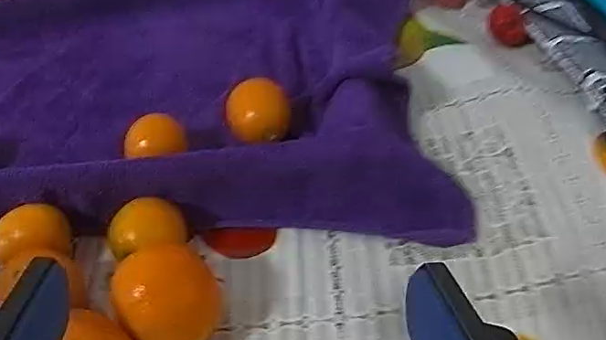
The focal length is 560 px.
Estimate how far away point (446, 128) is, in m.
0.285
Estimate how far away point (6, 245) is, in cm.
23.9
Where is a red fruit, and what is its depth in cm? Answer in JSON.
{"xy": [507, 26], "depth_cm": 32.2}
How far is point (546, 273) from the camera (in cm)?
20.8
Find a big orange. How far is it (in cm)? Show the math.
Location: (162, 291)
Opposite edges: (124, 325), (210, 271)
Size in pixels = sqrt((210 - 124)^2 + (325 - 271)^2) = 102 px
True size ≈ 3.8 cm
Depth = focal length * true size / size in pixels = 560 * 3.8 / 102 = 20.9 cm
